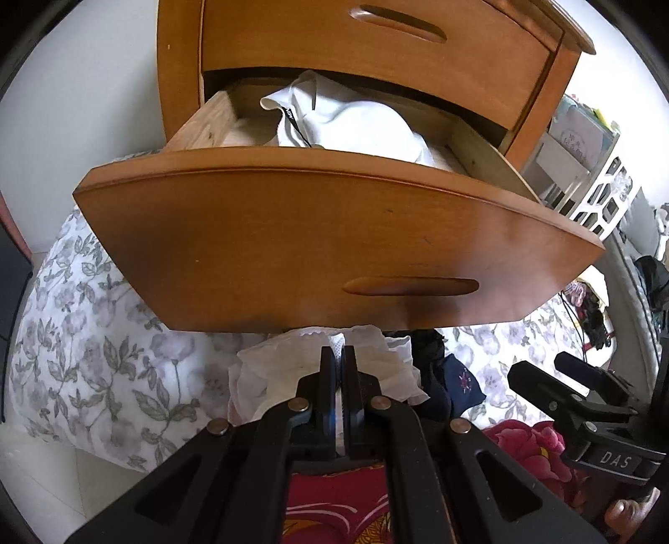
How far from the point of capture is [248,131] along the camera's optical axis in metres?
0.270

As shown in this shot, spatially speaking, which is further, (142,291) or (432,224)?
(142,291)

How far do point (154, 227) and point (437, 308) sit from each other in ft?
0.630

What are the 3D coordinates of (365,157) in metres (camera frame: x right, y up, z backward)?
(0.012, 0.050, -0.089)

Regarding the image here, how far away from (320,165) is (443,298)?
13.6 centimetres

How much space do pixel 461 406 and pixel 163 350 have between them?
38.5 cm

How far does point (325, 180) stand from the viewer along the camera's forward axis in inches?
3.39

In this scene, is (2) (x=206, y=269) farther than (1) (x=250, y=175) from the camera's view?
Yes

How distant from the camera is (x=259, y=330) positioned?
0.621ft

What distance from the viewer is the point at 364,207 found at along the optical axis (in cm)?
9.9

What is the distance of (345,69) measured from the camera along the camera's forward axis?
0.609 feet

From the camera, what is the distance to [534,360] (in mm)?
367

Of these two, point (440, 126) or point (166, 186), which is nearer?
point (166, 186)

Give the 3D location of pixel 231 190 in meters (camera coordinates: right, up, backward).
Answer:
(-0.038, 0.036, -0.084)

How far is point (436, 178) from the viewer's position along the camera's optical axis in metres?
0.094

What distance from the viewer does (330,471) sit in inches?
6.50

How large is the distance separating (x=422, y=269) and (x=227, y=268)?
10.7 cm

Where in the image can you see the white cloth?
[292, 377]
